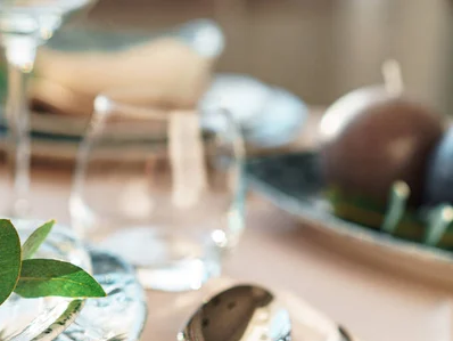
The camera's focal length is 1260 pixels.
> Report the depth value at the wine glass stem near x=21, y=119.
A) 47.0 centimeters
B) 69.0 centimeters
B
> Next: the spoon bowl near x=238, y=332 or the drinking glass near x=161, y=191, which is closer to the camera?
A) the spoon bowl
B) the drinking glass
A
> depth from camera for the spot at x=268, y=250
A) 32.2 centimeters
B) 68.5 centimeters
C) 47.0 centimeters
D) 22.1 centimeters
B
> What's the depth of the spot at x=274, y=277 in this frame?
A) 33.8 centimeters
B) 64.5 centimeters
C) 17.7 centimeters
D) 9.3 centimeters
B
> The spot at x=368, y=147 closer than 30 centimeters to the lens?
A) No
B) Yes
A
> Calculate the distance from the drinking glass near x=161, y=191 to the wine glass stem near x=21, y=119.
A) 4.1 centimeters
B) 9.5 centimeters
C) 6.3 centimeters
B
